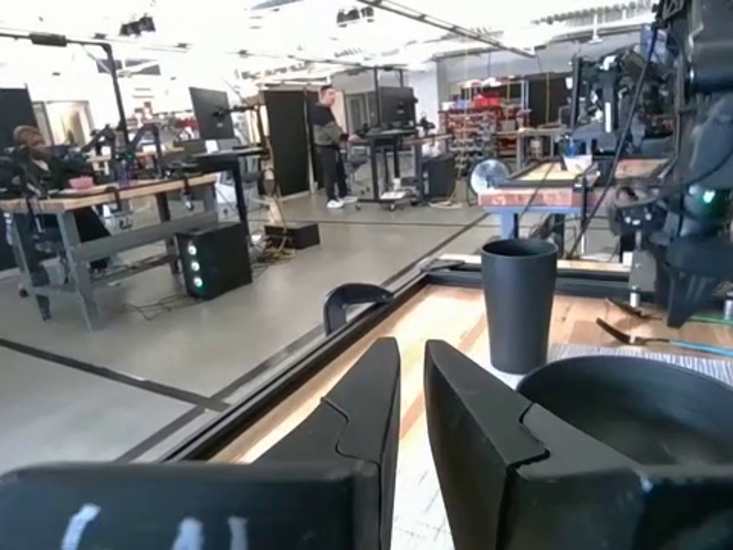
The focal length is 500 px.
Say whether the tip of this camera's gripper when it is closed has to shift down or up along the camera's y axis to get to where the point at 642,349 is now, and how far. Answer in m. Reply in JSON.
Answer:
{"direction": "down", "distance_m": 0.066}

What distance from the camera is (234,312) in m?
3.442

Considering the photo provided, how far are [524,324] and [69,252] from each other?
358.6 centimetres

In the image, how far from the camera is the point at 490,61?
17.277 feet

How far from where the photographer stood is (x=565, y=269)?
0.821m

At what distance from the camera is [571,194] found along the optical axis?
1.733 metres

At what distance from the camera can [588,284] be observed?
0.746m

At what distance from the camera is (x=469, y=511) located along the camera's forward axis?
0.244ft

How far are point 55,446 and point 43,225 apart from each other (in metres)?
2.105

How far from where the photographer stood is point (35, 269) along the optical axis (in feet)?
12.582

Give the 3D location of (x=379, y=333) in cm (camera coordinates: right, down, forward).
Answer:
(1.8, 8.2, 68.8)

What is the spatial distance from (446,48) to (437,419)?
5.768 m

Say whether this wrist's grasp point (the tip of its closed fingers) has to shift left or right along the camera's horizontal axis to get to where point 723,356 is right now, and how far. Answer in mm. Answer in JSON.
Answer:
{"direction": "right", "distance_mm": 377}

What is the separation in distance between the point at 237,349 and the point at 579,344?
2479mm

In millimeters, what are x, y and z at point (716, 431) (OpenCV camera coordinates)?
(236, 106, 326)

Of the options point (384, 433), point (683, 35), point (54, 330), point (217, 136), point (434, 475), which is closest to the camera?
point (384, 433)

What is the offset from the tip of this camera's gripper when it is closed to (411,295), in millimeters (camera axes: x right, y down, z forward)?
(62, 14, 702)

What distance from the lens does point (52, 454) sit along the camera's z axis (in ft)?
6.641

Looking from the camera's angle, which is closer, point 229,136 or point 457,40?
point 229,136

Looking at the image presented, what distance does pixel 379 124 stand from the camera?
5.412m

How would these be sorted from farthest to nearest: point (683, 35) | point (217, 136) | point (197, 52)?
point (197, 52)
point (217, 136)
point (683, 35)

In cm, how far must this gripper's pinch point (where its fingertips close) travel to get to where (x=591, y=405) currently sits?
32.9

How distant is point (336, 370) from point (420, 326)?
16.2 cm

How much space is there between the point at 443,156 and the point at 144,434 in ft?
13.748

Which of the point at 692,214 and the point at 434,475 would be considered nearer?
the point at 434,475

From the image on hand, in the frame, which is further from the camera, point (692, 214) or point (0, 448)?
point (0, 448)

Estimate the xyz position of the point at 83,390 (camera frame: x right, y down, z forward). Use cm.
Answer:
(-145.1, 59.1, 253.1)
